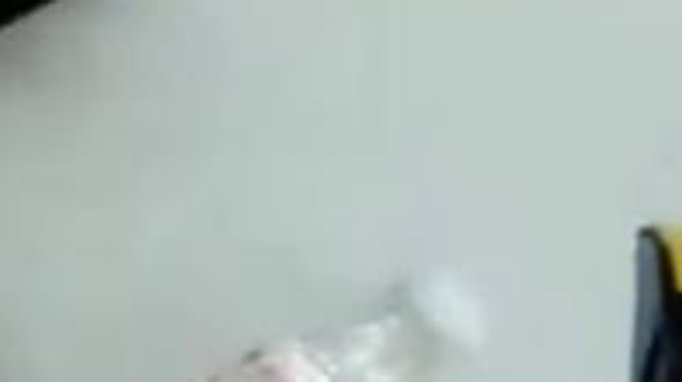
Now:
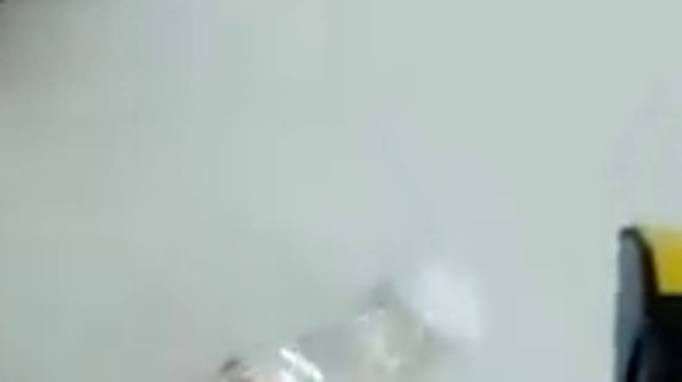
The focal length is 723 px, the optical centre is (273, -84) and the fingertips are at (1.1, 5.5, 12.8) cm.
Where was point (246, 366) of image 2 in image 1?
[267, 355]
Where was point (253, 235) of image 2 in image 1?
[270, 242]
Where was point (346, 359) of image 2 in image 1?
[360, 352]
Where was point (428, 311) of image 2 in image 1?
[438, 315]
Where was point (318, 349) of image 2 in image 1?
[332, 345]
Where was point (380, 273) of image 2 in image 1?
[392, 280]
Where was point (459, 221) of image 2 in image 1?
[466, 236]
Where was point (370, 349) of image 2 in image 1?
[380, 349]
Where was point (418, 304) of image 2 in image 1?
[429, 308]
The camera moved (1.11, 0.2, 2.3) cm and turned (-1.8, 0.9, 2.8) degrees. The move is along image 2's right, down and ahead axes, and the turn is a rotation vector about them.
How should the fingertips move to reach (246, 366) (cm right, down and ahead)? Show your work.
In image 1: (267, 355)
Lens distortion: significant, but it mostly cancels in the depth
Corrected for the turn = (267, 355) rotated by (1.8, -0.9, -2.8) degrees = (276, 325)
Parallax in y = 325 - 366 = -41 px
Pixels from centre = 325 - (-84) = 409 px
Depth = (focal length × move down - pixels from centre × move ahead) / parallax = (723 × 0.2 - 409 × 2.3) / (-41) = (144.6 - 940.7) / (-41) = -796.1 / (-41) = 19.4 cm
Right of the camera ≈ -0.9 cm
Down from the camera ≈ 14.1 cm
From the fingertips = (right, down, depth) - fingertips = (-0.9, 14.1, 19.4) - (1.1, 5.5, 12.8) = (-2.0, 8.6, 6.6) cm
Would closing now pinch that exact spot? no
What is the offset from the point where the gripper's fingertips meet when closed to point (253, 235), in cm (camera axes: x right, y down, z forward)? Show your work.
In image 1: (270, 242)
Lens distortion: too large to triangulate
Depth ≈ 29.4 cm
Right of the camera ≈ -0.9 cm
Down from the camera ≈ 14.0 cm
From the fingertips = (right, down, depth) - fingertips = (-0.9, 14.0, 29.4) - (1.1, 5.5, 12.8) = (-2.0, 8.5, 16.6) cm
Would closing now pinch that exact spot? no
